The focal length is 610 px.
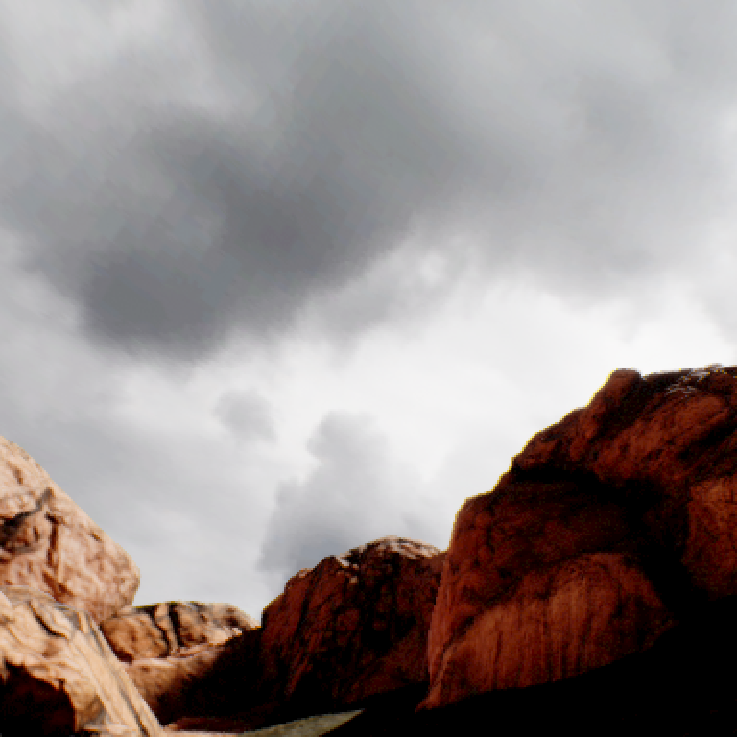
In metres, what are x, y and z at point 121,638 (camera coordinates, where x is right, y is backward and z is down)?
(-24.08, -57.05, 26.26)

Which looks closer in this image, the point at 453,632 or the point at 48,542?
the point at 453,632

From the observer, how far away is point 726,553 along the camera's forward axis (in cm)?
1364

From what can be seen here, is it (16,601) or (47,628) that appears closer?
(47,628)

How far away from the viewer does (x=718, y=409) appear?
1580cm

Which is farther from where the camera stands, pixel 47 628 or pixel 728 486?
pixel 47 628

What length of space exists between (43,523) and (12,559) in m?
4.45

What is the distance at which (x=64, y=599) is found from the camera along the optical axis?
56084 millimetres

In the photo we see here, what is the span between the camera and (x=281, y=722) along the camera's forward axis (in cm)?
2560

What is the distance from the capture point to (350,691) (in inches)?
1161

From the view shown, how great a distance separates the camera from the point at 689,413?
16081 millimetres

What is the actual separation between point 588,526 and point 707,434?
379 cm

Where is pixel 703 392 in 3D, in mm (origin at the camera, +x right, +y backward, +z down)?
(8290, -16398, 631)

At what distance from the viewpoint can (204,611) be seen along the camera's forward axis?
69080 millimetres

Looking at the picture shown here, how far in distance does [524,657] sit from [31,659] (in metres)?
12.4

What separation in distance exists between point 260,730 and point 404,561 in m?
14.4

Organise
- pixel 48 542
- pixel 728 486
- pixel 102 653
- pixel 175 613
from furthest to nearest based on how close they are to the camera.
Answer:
1. pixel 175 613
2. pixel 48 542
3. pixel 102 653
4. pixel 728 486

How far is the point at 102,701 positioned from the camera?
639 inches

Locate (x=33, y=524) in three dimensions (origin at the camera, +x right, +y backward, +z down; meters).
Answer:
(-32.63, -56.31, 15.26)

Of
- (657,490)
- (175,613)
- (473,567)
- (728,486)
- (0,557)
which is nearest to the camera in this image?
(728,486)

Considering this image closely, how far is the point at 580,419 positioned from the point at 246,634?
28.3m

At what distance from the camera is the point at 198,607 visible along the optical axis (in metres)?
69.7

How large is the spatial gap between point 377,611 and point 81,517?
41.0 m
